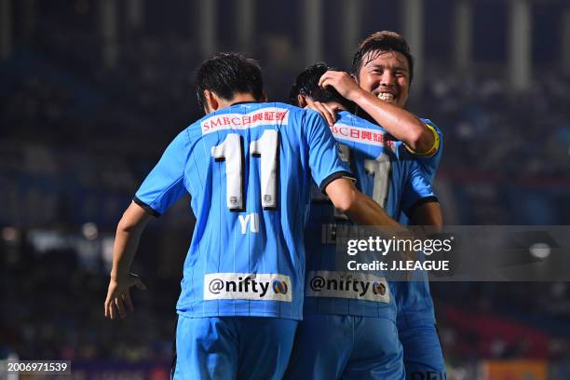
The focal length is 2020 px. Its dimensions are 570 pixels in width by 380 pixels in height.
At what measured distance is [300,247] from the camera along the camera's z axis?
789 cm

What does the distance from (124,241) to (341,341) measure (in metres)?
1.05

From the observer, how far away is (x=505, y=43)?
71.9 meters

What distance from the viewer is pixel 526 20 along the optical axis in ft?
232

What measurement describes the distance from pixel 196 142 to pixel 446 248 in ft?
5.87

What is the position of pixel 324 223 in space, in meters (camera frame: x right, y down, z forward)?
(0.16, 0.14, 8.30)

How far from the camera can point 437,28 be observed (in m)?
71.2

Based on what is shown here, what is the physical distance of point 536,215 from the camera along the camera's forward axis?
4922cm

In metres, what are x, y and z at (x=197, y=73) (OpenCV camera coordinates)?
(-0.37, -0.50, 8.64)

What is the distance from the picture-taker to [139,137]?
149 feet

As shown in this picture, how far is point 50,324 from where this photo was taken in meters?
37.1

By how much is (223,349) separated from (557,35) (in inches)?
2634

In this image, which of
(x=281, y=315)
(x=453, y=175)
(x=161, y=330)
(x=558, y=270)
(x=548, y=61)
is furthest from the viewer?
(x=548, y=61)

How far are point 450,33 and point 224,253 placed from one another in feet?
210

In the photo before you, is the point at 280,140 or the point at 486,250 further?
the point at 486,250

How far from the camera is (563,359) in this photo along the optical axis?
40.4 meters

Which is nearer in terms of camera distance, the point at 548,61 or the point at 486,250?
the point at 486,250

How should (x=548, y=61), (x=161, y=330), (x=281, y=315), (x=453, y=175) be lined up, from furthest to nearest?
(x=548, y=61) → (x=453, y=175) → (x=161, y=330) → (x=281, y=315)

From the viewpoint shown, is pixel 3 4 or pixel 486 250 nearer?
pixel 486 250

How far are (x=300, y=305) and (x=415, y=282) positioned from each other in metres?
1.90

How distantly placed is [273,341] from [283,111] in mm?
940

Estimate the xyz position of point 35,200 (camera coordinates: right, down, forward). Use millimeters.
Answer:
(-5017, 216, 40719)

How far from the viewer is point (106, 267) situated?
4397 cm
